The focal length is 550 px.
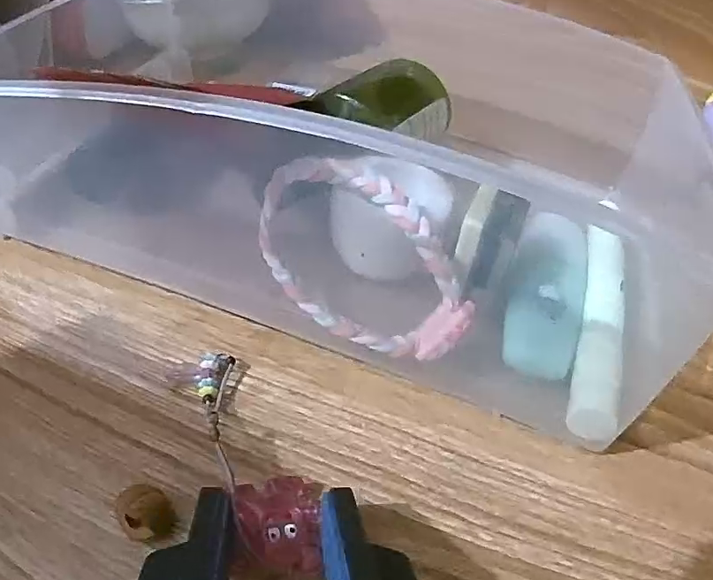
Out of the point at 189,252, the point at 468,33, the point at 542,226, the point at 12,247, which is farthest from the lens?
the point at 468,33

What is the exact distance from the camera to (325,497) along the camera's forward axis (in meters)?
0.11

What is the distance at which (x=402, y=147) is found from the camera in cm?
10.3

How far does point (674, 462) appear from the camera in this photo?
142 mm

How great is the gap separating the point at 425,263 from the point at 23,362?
0.411 feet

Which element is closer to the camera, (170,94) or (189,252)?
(170,94)

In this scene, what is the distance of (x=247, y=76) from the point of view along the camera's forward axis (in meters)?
0.28

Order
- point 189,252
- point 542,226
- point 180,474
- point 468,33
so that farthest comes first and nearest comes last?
point 468,33
point 189,252
point 180,474
point 542,226

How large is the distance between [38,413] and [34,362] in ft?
0.07

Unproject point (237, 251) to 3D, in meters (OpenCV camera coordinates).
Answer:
(-0.032, -0.011, 0.145)

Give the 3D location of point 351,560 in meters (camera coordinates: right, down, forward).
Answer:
(0.000, 0.045, 0.084)

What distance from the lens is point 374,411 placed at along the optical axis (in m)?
0.15

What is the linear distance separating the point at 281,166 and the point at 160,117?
3.2 cm

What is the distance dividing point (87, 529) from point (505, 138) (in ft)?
0.78

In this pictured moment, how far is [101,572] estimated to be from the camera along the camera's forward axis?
10.5cm

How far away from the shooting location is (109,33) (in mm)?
227

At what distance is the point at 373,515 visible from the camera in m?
0.12

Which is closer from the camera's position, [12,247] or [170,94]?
[170,94]

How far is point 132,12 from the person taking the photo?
0.23 meters

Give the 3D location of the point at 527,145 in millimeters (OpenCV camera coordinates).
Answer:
(83, -71, 249)

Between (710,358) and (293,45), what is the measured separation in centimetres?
23.3

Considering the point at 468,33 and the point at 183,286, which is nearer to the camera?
the point at 183,286
